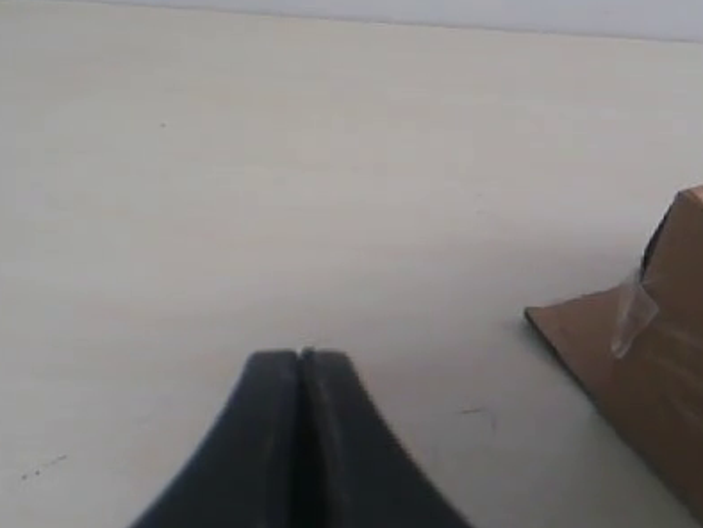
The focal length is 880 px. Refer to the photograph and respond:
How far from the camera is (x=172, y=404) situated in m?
0.356

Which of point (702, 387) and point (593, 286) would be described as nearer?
point (702, 387)

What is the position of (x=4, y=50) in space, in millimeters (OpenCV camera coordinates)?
(-242, -148, 590)

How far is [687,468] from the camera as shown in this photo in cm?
33.3

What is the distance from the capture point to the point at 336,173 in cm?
49.7

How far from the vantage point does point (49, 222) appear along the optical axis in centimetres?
44.3

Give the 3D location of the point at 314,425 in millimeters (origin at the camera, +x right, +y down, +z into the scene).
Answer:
(-4, 17, 96)

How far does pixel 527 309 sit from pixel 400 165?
0.447 feet

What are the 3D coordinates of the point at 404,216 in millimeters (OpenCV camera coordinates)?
(28, -25, 469)

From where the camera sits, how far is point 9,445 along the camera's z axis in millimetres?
334

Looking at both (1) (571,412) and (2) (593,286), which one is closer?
(1) (571,412)

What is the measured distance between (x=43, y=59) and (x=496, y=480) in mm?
419

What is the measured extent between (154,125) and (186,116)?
0.022m

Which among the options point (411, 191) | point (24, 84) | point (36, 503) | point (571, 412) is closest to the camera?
point (36, 503)

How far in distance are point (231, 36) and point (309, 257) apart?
0.265m

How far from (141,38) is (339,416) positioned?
1.877 feet

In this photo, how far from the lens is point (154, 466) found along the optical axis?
0.332 m

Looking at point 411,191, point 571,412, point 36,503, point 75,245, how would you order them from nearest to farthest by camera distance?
1. point 36,503
2. point 571,412
3. point 75,245
4. point 411,191

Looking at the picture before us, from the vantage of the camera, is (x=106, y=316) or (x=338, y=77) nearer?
(x=106, y=316)

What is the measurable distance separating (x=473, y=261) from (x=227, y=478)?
367 mm

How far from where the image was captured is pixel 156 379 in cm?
36.6

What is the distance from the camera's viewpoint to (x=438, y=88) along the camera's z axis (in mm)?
591

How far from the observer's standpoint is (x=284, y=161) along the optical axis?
0.503 metres
